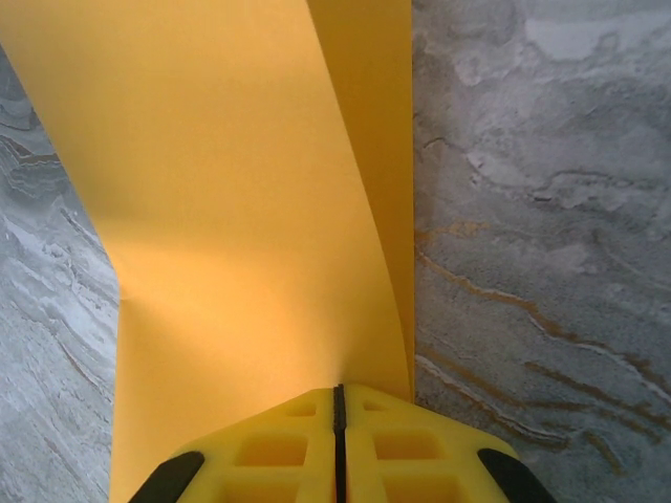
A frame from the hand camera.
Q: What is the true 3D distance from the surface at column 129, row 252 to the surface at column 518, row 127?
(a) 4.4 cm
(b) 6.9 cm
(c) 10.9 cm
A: c
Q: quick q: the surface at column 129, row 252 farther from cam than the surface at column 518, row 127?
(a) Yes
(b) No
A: a
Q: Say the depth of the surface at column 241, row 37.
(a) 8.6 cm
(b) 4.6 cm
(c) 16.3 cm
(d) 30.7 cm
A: a
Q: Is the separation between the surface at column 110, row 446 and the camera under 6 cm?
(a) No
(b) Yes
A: a
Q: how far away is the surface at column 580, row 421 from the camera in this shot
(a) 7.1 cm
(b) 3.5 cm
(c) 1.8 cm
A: a
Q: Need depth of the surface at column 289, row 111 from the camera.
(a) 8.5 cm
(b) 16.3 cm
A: a
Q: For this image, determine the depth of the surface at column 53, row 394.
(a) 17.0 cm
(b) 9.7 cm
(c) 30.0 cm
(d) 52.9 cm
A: a
